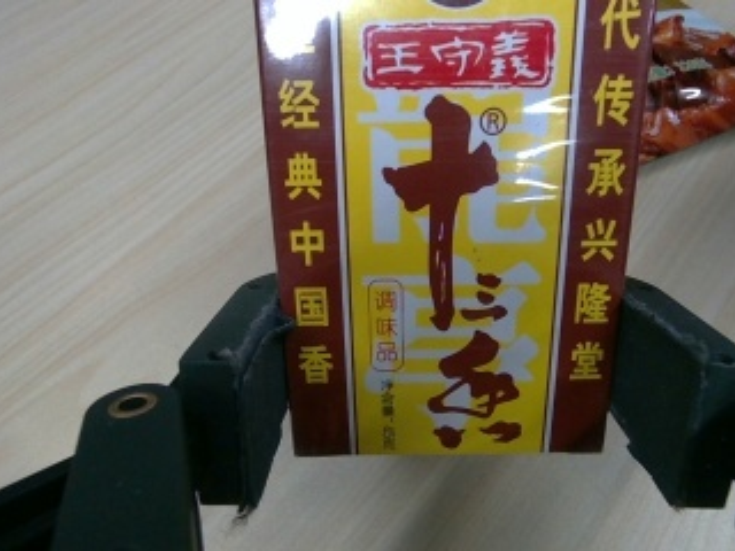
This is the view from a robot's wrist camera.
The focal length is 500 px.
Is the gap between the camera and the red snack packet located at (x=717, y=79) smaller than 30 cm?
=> Yes.
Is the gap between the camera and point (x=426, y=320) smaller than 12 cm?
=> Yes.
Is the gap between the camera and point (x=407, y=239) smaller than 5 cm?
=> No.
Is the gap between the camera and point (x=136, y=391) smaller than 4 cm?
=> No.
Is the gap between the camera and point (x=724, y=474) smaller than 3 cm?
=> No.
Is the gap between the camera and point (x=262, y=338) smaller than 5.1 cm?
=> No.
